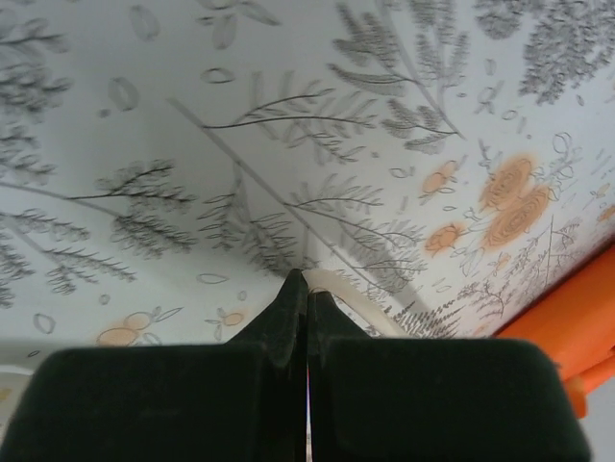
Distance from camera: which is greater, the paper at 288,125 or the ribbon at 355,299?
The ribbon.
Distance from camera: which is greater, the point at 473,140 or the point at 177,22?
The point at 473,140.
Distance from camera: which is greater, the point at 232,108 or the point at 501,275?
The point at 501,275.
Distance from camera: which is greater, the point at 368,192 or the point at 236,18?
The point at 368,192.
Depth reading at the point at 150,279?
Roughly 119 mm.
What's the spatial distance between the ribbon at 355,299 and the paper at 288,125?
Roughly 107 mm.
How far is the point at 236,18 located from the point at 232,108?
Roughly 20 mm.
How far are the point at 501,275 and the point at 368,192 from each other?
Roughly 172 mm.
